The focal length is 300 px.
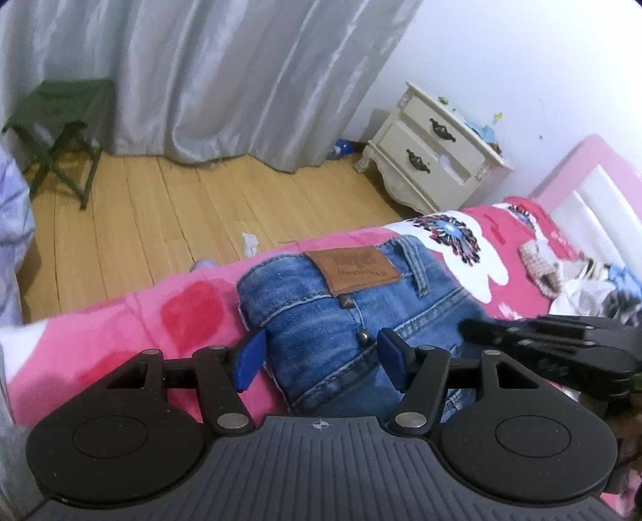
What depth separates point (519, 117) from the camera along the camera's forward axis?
1164 mm

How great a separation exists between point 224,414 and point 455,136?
51.69 inches

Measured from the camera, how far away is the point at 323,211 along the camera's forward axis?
1.161 m

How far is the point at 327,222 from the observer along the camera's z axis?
113.3 cm

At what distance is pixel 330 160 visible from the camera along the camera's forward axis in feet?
4.753

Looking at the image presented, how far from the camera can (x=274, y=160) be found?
1184 millimetres

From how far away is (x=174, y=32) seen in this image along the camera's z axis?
59.7 centimetres

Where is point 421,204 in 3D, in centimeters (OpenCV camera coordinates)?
(44.6, -27.0, 130.1)

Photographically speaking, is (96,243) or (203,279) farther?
(96,243)

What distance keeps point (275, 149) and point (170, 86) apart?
51.4 centimetres

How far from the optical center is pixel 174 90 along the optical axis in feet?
2.479

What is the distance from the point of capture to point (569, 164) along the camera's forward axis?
1004 mm

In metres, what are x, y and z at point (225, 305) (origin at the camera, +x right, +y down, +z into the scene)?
(-0.062, 0.027, 0.183)

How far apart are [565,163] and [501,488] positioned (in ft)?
5.201

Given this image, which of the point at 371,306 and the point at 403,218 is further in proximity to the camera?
the point at 403,218

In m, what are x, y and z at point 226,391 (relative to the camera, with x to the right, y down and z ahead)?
(-0.026, 0.035, 0.074)

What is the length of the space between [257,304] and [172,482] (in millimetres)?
123

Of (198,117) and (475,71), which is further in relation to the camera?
(475,71)

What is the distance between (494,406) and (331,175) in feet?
4.511

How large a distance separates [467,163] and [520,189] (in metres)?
0.446

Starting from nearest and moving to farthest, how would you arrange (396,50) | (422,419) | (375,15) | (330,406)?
(422,419) < (330,406) < (375,15) < (396,50)

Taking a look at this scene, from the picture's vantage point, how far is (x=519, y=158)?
1237 mm

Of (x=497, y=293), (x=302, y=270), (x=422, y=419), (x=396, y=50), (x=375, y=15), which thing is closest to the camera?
(x=422, y=419)
